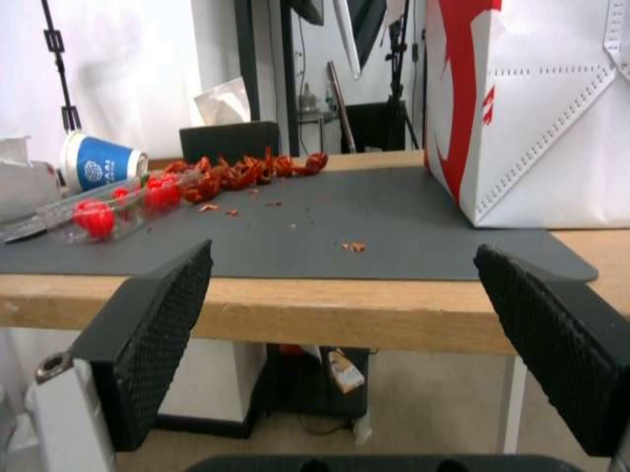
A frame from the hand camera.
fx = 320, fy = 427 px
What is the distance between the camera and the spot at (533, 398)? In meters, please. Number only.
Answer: 1.118
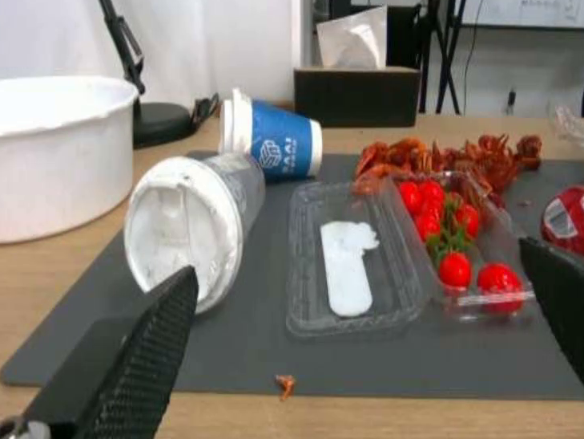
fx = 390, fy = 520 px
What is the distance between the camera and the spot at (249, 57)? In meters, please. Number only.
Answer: 0.766
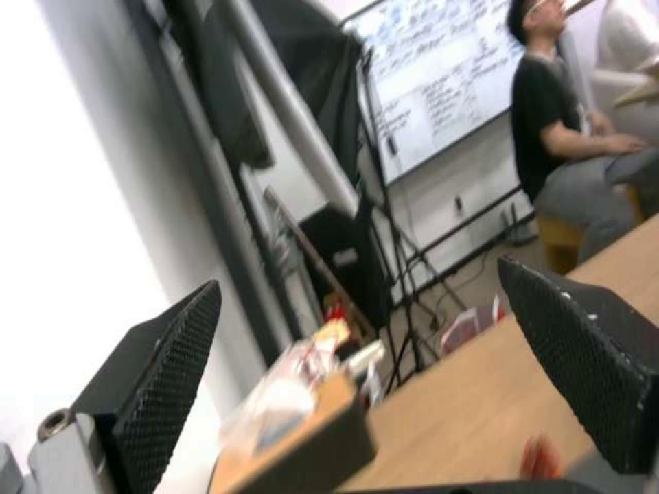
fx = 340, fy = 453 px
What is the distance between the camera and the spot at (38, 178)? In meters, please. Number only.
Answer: 0.463
